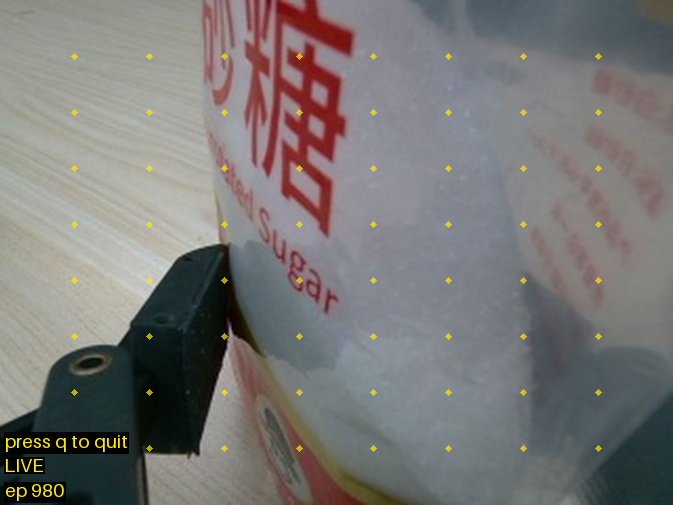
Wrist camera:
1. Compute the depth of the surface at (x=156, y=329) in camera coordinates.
approx. 2.6 inches
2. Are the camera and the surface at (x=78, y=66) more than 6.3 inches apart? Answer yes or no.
yes
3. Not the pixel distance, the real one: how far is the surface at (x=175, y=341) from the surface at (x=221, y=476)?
approx. 3.0 inches
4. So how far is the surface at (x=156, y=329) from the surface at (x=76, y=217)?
approx. 6.5 inches
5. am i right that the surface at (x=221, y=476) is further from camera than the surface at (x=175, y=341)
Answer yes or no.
yes
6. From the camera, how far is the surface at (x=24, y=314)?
approx. 6.2 inches
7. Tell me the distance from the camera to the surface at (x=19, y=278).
approx. 6.7 inches
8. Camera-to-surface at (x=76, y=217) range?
approx. 7.9 inches
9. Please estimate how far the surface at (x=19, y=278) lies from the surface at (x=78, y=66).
approx. 9.4 inches
